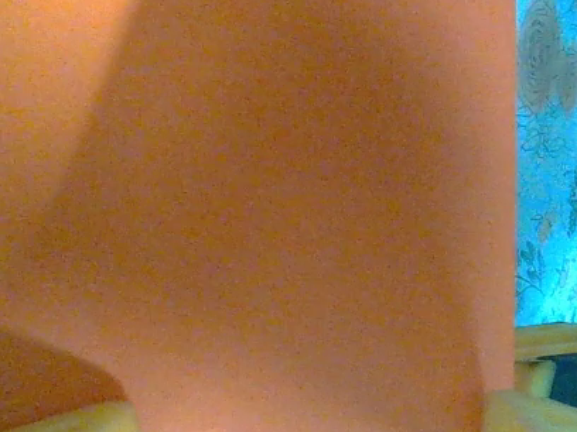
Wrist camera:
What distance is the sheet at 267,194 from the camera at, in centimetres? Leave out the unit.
8.7
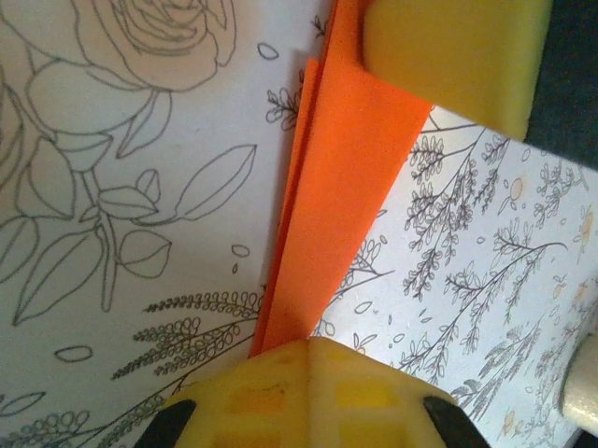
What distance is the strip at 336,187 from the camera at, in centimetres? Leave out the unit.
8.7
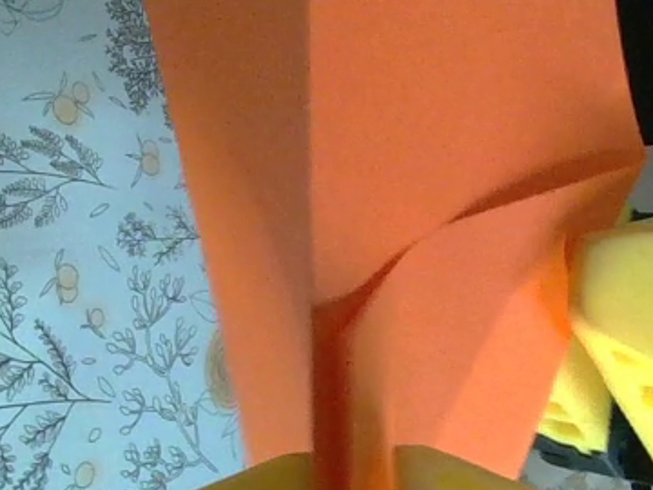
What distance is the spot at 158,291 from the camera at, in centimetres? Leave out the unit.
29.5
